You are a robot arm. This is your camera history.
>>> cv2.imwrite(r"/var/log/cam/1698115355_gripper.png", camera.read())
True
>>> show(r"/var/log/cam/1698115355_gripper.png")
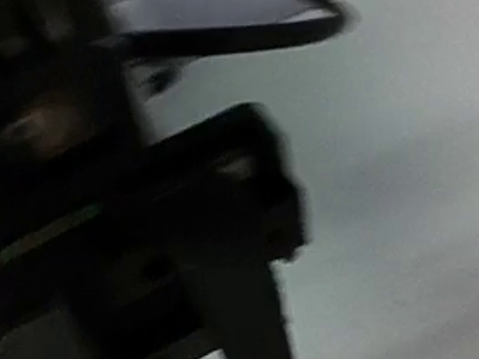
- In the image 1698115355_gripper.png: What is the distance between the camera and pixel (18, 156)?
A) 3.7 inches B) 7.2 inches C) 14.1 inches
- A
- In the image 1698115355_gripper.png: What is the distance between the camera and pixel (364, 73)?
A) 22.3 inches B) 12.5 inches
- A
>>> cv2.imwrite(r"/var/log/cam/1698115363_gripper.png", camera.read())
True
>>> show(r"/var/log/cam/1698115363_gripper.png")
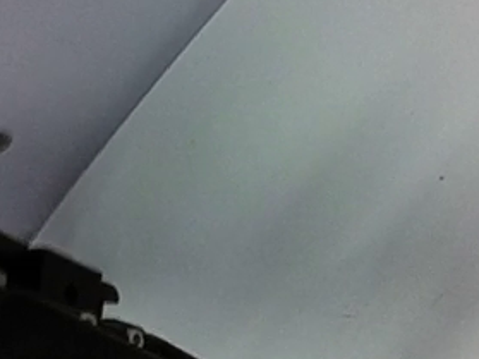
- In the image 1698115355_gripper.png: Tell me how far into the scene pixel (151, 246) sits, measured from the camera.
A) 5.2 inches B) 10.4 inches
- A
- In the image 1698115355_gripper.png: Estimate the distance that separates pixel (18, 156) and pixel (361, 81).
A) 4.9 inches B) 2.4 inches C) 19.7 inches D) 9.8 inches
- C
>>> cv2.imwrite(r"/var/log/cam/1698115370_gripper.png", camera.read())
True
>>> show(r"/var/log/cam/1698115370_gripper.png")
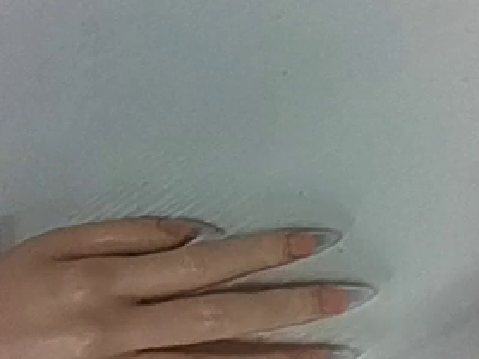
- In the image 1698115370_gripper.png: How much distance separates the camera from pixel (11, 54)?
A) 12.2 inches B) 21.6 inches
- A
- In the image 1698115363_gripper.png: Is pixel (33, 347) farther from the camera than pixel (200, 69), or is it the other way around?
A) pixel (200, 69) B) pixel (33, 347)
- A
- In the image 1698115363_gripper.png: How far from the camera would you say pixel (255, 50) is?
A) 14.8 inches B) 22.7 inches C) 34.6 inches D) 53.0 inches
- B
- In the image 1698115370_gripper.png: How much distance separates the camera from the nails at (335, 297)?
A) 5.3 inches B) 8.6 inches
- B
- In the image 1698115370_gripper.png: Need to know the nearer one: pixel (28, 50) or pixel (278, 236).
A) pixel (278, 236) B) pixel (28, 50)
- A
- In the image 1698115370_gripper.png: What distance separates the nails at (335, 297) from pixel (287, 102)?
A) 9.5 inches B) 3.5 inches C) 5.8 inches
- B
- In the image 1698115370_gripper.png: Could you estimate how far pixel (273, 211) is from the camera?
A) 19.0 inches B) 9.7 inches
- B
